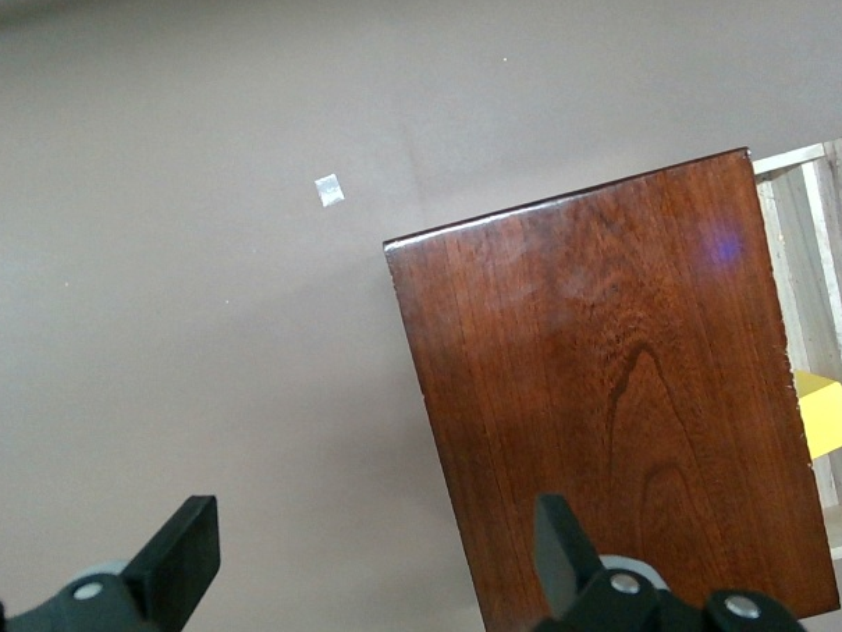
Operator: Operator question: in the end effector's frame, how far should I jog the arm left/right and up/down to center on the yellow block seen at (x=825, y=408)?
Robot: 338 mm right / 43 mm down
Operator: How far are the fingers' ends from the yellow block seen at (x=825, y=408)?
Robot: 426 mm
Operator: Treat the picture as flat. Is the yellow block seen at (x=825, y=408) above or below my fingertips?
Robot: above
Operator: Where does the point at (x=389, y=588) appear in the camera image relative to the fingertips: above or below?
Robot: below
